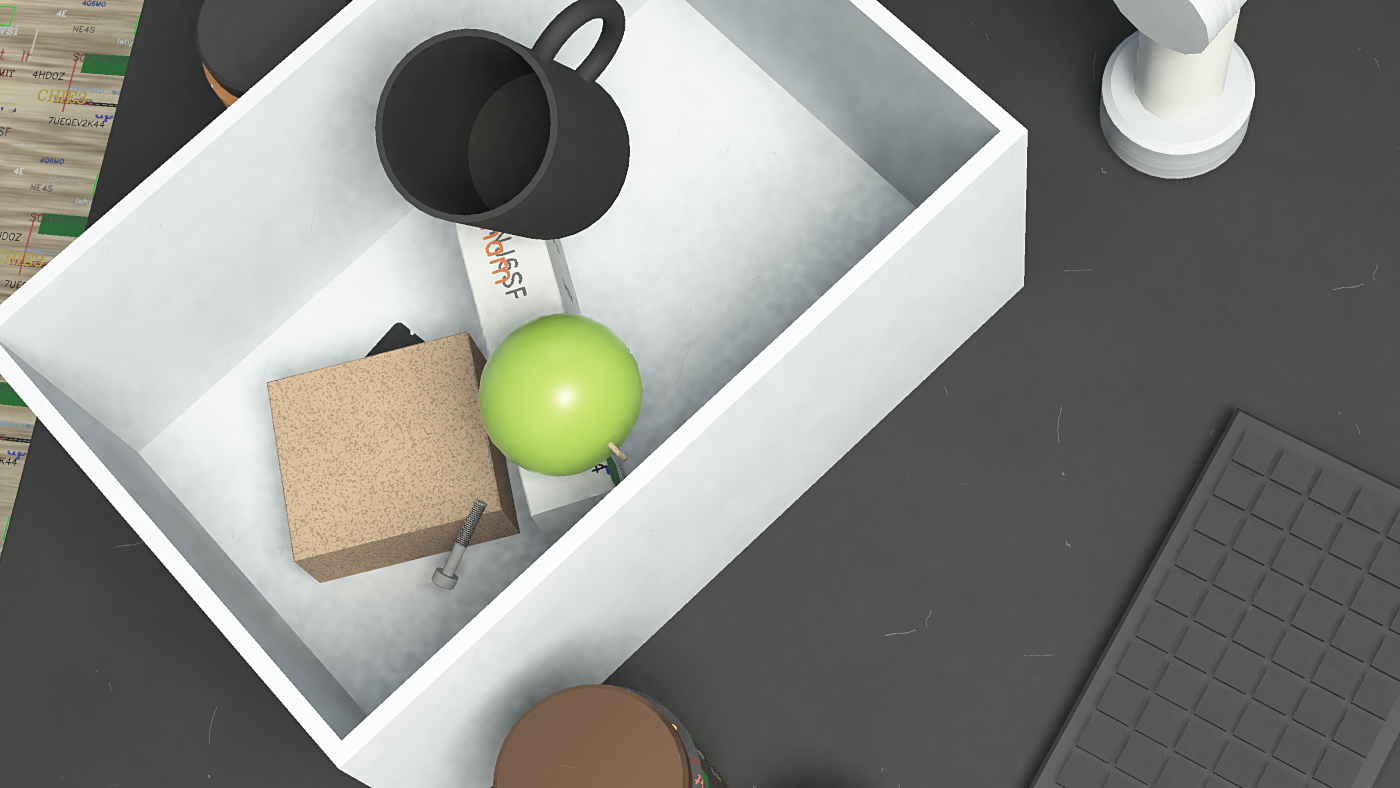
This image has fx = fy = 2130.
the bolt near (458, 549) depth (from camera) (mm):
986
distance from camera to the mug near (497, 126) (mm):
980
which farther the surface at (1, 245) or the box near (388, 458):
surface at (1, 245)
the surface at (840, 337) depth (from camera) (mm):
897
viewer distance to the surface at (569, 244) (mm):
1077
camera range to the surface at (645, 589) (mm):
949
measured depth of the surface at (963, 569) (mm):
997
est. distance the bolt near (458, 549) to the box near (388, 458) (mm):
57
